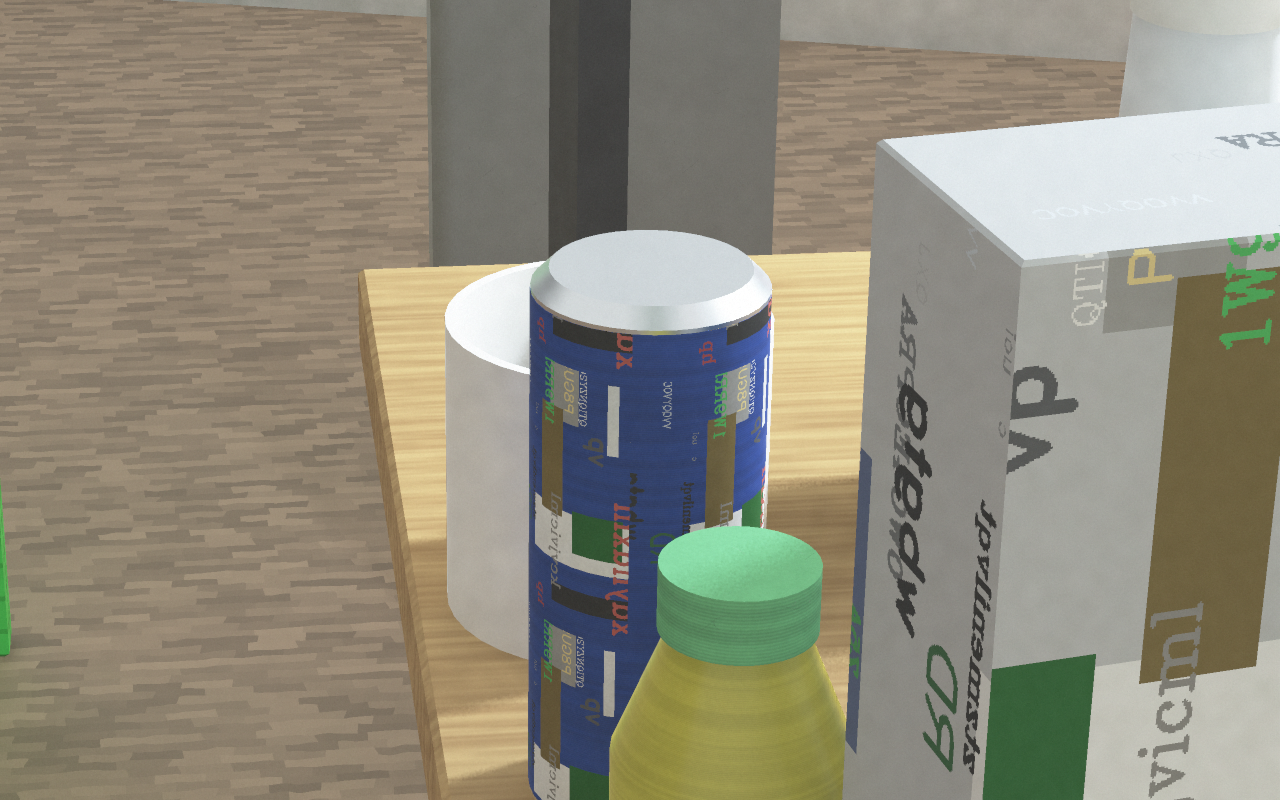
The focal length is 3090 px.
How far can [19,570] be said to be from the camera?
2.465 m

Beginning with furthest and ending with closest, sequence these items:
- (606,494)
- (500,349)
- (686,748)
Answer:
(500,349)
(606,494)
(686,748)

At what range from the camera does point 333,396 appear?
2.784 m

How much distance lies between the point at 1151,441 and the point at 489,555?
0.337 meters

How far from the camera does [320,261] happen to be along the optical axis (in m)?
3.083

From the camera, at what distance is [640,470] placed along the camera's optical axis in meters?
0.666

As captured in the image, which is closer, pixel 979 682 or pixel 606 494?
pixel 979 682

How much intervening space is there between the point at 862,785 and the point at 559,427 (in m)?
0.156

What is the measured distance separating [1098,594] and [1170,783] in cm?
4.0

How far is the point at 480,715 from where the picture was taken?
0.763m

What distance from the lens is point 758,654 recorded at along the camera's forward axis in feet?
1.812

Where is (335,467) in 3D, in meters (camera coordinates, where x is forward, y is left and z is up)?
(2.649, 0.261, -0.058)

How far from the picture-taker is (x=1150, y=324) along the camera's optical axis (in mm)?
462

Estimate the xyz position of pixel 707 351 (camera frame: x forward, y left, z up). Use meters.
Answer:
(0.658, -0.014, 0.010)

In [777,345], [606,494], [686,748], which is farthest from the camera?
[777,345]

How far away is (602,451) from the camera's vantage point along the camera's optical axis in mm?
666

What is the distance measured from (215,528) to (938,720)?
2.076m

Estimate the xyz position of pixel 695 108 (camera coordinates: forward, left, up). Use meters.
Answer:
(2.459, -0.044, 0.232)

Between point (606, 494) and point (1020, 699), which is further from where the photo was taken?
point (606, 494)

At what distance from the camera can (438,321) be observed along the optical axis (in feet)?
3.252

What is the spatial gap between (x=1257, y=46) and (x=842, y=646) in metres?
0.267

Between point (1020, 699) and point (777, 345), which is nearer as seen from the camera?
point (1020, 699)

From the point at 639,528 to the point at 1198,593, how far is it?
207 mm
